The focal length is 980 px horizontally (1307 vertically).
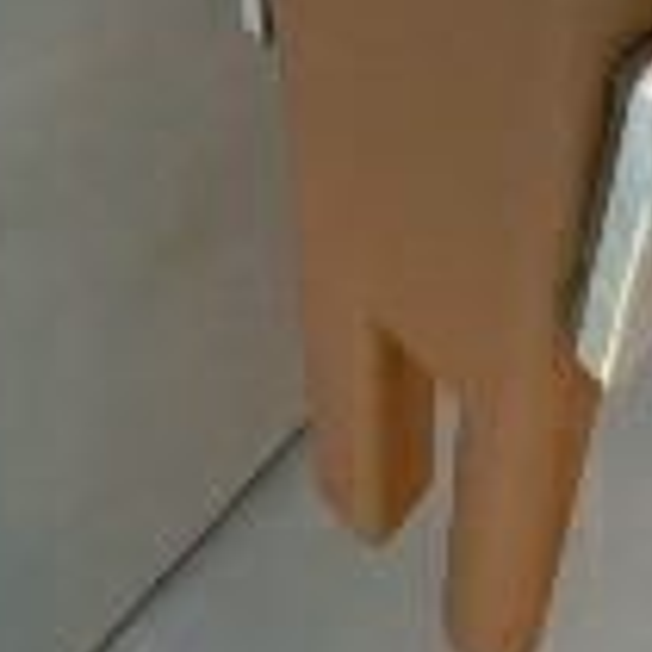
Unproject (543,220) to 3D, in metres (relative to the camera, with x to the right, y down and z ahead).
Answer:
(0.030, -0.011, 0.133)

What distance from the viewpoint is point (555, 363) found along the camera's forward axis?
155 millimetres

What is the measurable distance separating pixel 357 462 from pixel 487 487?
0.150 ft

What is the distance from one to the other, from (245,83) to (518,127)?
10.87 inches

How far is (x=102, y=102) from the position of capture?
0.365m

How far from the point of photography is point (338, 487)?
0.230 m

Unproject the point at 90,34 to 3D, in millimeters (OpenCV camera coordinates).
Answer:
(-86, -80, 361)

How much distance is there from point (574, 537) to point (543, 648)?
4.1cm

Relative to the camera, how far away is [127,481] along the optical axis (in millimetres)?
375

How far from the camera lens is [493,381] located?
161mm

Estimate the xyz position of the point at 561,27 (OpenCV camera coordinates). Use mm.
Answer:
(28, -26, 113)

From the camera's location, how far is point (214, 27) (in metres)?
0.384

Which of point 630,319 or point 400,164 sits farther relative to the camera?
point 400,164

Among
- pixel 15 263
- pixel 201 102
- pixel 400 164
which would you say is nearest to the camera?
pixel 400 164

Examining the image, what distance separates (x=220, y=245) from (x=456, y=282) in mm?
243

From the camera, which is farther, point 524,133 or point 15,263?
point 15,263

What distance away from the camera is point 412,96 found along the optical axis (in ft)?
0.463

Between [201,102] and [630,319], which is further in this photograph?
[201,102]

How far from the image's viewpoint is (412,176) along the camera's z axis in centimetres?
15.1

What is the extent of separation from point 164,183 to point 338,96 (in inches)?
9.06

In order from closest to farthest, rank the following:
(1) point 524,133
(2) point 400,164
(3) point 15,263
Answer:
(1) point 524,133, (2) point 400,164, (3) point 15,263

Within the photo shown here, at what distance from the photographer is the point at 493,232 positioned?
14.3 cm

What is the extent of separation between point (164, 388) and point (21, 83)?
3.88 inches
